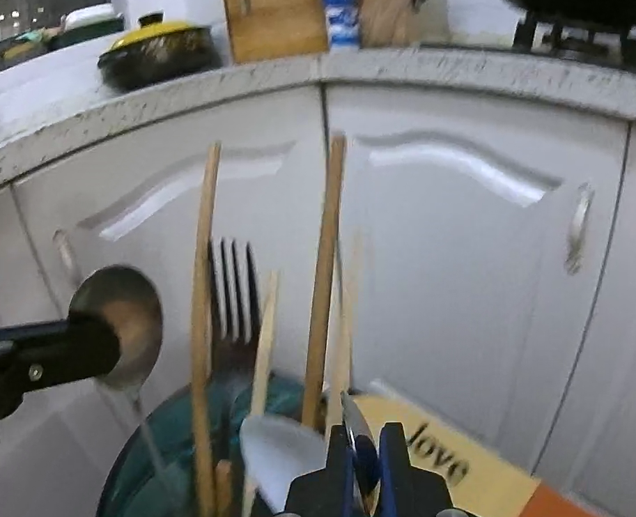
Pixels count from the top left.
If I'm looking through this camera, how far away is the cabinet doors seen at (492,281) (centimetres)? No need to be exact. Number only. 55
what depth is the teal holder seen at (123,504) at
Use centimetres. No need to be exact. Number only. 15
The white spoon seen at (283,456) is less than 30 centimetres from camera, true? yep
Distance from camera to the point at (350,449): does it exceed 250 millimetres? nope
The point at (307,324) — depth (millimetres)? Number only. 808
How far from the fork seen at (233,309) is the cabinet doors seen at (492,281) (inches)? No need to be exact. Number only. 18
